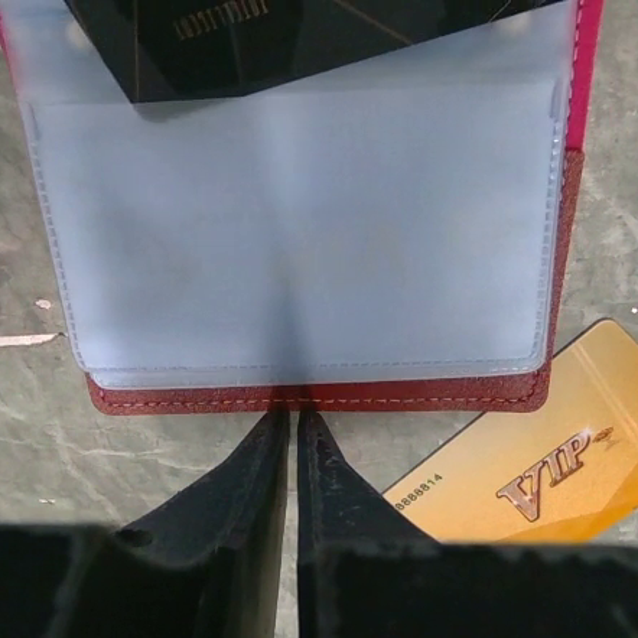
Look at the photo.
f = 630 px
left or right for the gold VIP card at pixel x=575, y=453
right
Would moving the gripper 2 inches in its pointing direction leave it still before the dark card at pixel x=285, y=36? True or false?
False.
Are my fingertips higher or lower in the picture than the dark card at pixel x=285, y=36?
Lower.
